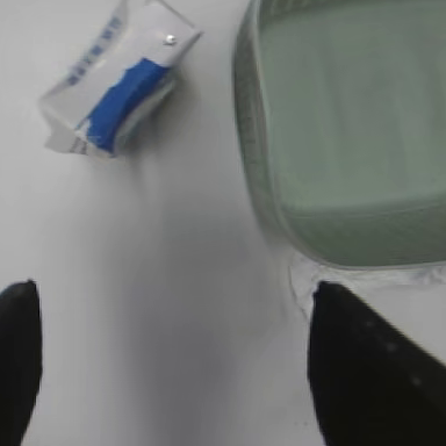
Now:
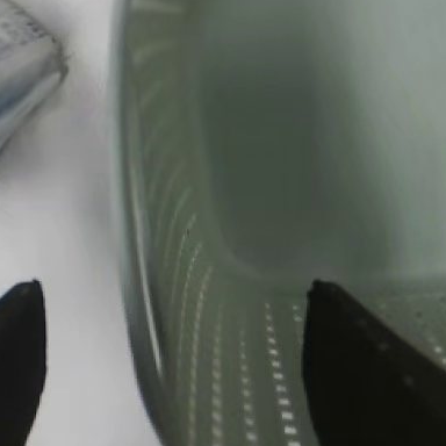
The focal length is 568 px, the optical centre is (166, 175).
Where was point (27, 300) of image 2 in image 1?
on the gripper
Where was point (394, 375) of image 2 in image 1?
on the gripper
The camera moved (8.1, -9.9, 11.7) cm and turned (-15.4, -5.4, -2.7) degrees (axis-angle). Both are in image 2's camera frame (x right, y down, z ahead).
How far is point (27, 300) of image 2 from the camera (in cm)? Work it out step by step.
Match in image 1: it moves with the camera, so can't triangulate
Depth ≈ 10.7 cm
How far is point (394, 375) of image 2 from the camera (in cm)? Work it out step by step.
Match in image 1: it moves with the camera, so can't triangulate
Depth ≈ 8.3 cm
